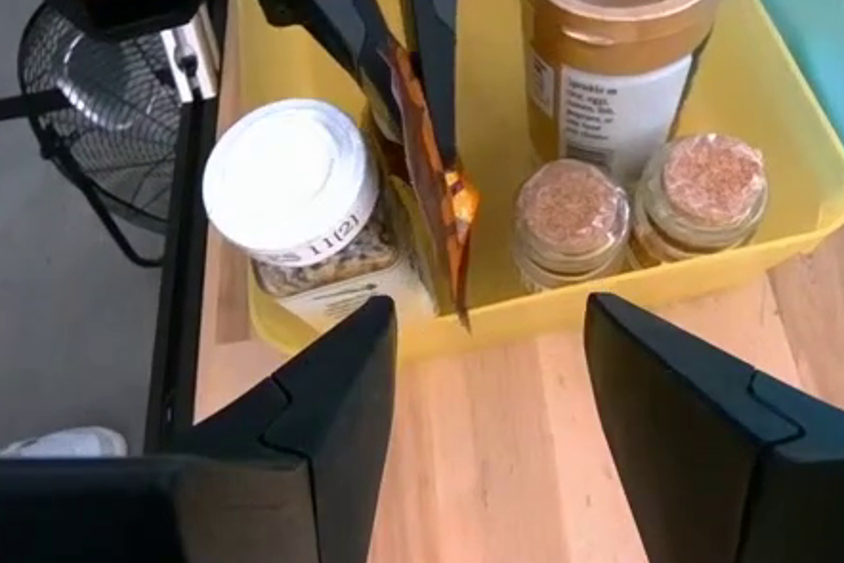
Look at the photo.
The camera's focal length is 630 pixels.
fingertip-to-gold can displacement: right: 38 mm; up: 49 mm; forward: 78 mm
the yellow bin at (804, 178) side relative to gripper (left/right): right
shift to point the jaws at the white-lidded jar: left: 50 mm; up: 9 mm
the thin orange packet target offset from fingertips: left: 16 mm; up: 8 mm; forward: 72 mm
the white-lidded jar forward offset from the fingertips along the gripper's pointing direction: 55 mm
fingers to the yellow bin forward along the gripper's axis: 89 mm
